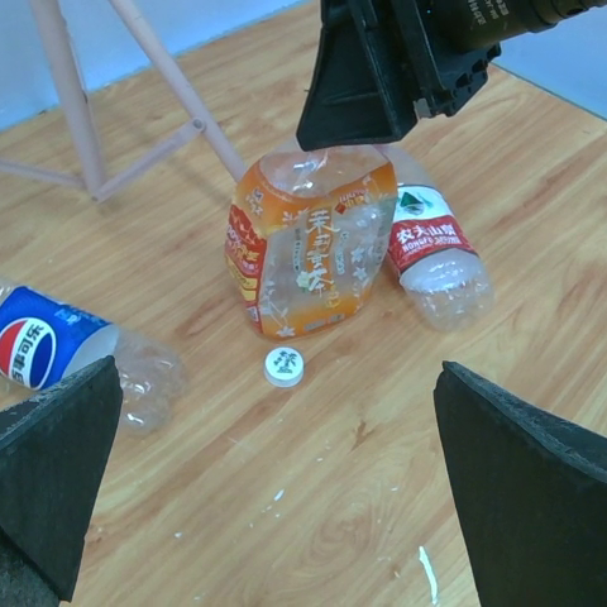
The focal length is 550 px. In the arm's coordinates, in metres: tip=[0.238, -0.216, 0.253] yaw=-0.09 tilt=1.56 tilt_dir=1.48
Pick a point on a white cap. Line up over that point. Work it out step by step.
White cap: at (282, 359)
Where the gripper would land: (275, 579)
Error right in the image ~ 0.004 m
Error up in the image ~ 0.151 m
Image right, in the arm's axes = (cos(yaw), sin(yaw)) = (cos(-0.09), sin(-0.09)) = (0.996, -0.090)
Image up, in the arm's axes = (-sin(yaw), cos(yaw)) = (0.090, 0.996)
Move = error right * image right + error up * image up = 0.004 * (0.996, -0.090) + 0.151 * (0.090, 0.996) = (0.018, 0.150) m
New position = tip + move = (0.238, -0.216) + (0.018, 0.150) = (0.256, -0.066) m
Distance to move = sqrt(0.018**2 + 0.150**2) = 0.151 m
Lined up already (within 0.02 m)? 0.151 >= 0.02, so no
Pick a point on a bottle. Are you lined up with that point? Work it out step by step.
Bottle: at (33, 338)
Where the gripper would land: (275, 579)
Error right in the image ~ -0.168 m
Error up in the image ~ 0.140 m
Image right, in the arm's axes = (cos(yaw), sin(yaw)) = (cos(-0.09), sin(-0.09)) = (0.996, -0.090)
Image up, in the arm's axes = (-sin(yaw), cos(yaw)) = (0.090, 0.996)
Move = error right * image right + error up * image up = -0.168 * (0.996, -0.090) + 0.140 * (0.090, 0.996) = (-0.155, 0.155) m
New position = tip + move = (0.238, -0.216) + (-0.155, 0.155) = (0.083, -0.061) m
Distance to move = sqrt((-0.155)**2 + 0.155**2) = 0.219 m
Lined up (within 0.02 m)? 0.219 >= 0.02, so no
